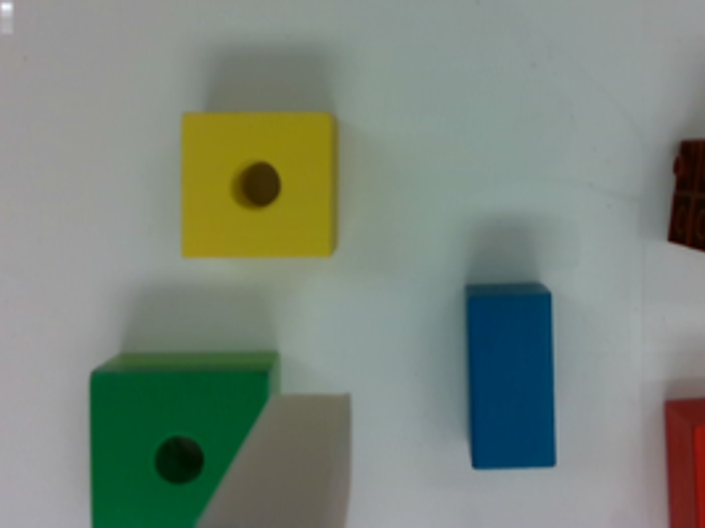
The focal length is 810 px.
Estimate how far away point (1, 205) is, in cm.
30.1
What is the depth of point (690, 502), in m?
0.283
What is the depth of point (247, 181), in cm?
29.1
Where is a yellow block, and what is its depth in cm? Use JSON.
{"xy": [258, 168], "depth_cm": 29.2}
